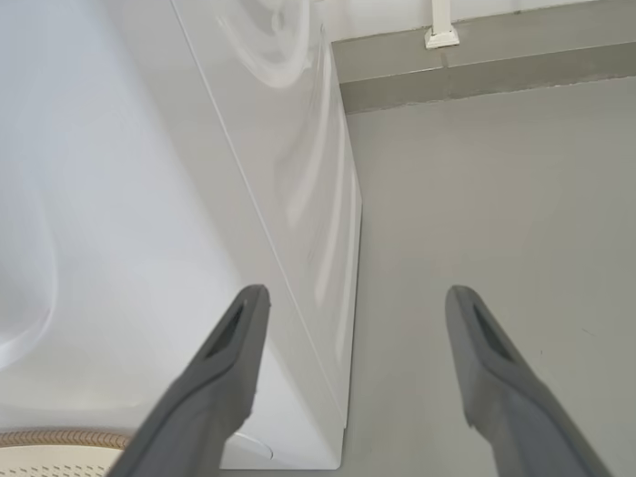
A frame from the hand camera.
> Give me the range from the camera to point x=496, y=120.
0.819 m
> distance from point x=253, y=63 to point x=496, y=120?
0.674 m
> what is distance of point x=80, y=122 to the camera
0.178 m
